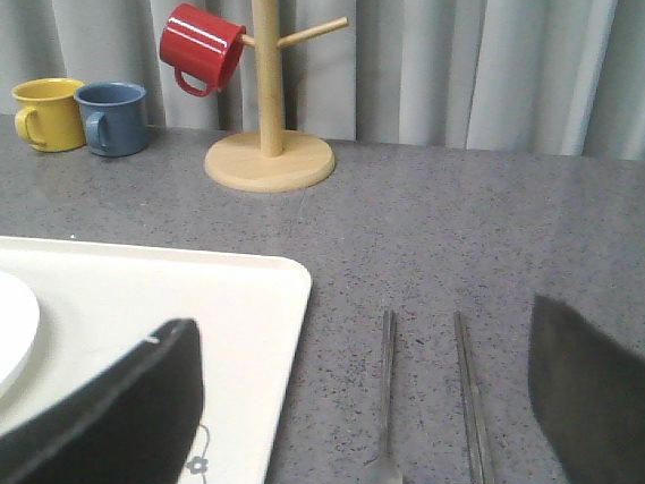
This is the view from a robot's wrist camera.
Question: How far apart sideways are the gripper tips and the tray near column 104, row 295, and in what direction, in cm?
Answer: left: 20.4 cm

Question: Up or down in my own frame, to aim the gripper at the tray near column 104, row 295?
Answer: down

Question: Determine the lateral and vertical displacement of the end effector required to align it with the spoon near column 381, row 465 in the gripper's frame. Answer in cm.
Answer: right: 0.9 cm, down: 18.6 cm

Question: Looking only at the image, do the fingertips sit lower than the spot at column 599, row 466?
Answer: no

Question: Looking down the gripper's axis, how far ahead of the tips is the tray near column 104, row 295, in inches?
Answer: ~11.3 in

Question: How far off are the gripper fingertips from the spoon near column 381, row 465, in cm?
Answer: ~24.1 cm

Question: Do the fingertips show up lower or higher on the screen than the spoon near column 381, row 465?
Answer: higher

